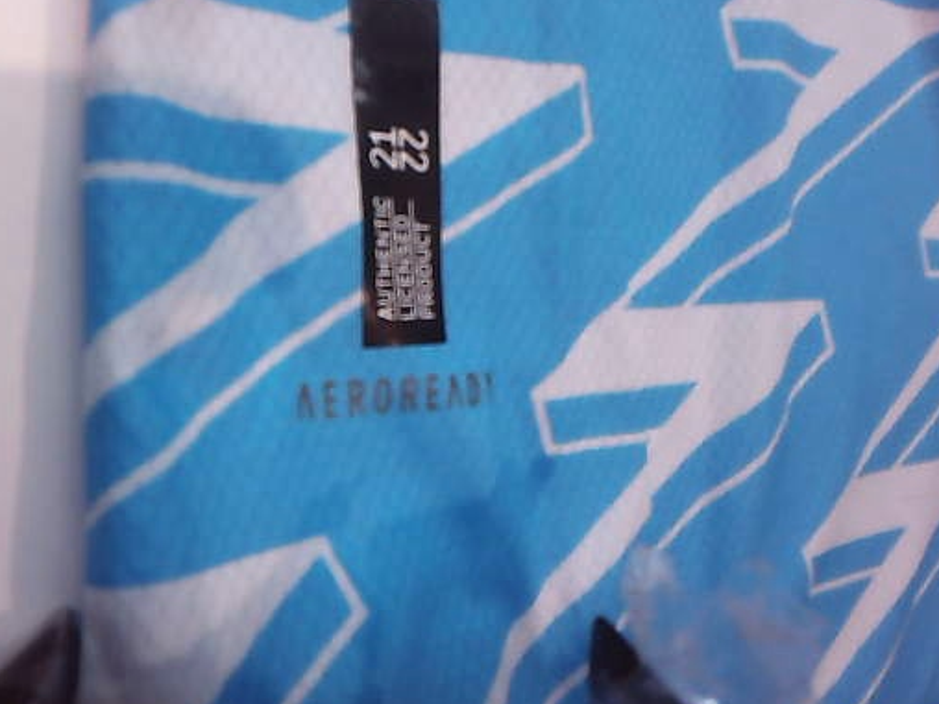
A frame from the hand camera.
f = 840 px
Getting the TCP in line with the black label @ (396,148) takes 0.3 inches to the right and 1.6 inches up.
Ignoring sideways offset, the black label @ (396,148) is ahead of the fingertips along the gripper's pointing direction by 2.3 inches.
